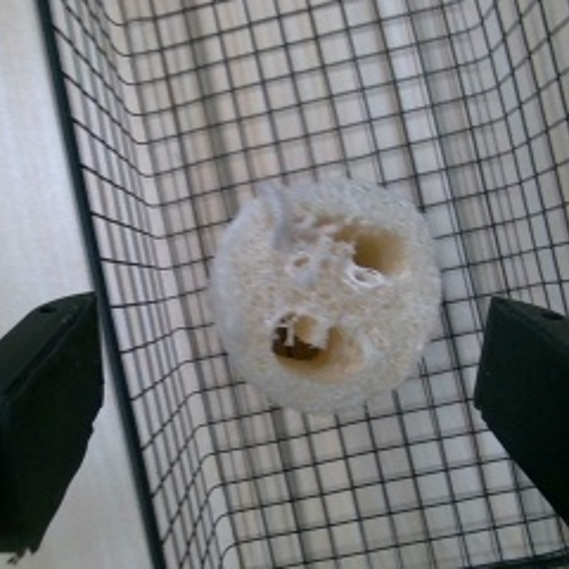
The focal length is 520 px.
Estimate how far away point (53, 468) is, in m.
0.08
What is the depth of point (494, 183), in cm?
20.6
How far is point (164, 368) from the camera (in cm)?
21.7
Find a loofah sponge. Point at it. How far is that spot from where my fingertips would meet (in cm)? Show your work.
Where the fingertips would meet: at (279, 314), depth ≈ 11.2 cm
Loofah sponge: at (325, 269), depth ≈ 12.9 cm
Forward = object depth - fingertip depth = 12.9 - 11.2 = 1.7 cm
Right of the fingertips ≈ 1.3 cm
Down from the fingertips ≈ -1.0 cm
Distance = √(forward² + right² + down²) = √(1.7² + 1.3² + (-1.0)²) = 2.4 cm
